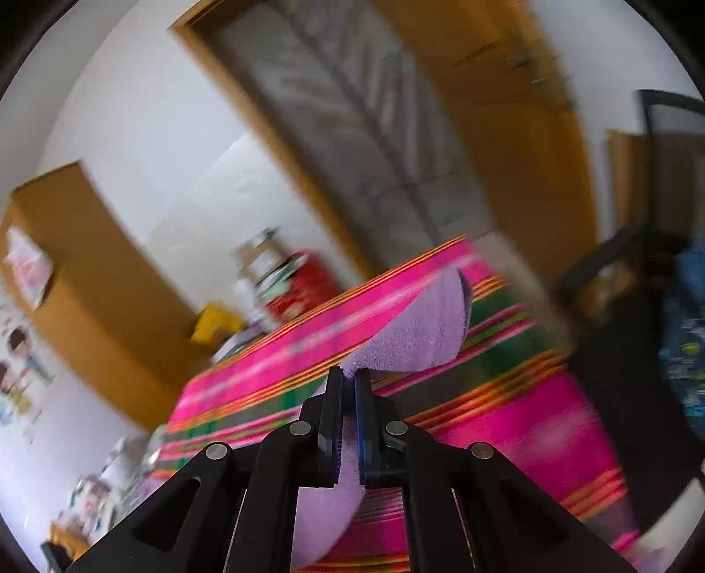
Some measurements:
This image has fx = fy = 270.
- Not the pixel distance, the real one: how far is point [195, 356] from point [347, 102] in m? Round it. Digits only.
= 1.6
- If I'm looking through this camera, how far away is point [297, 238] in m? Round it. Digits only.
= 1.3
- What's the depth to point [551, 125] in m? Round it. Digits only.
= 0.4
- How far away does point [347, 102] sit from the point where this was shot in m? Round it. Digits only.
= 1.1
- What's the depth to point [195, 356] in m? Round it. Digits only.
= 1.3
- What's the depth of point [176, 381] in this frame in m? Round it. Digits only.
= 1.1
- camera to point [217, 289] distance pls
[m] Round it. Digits only.
= 1.4
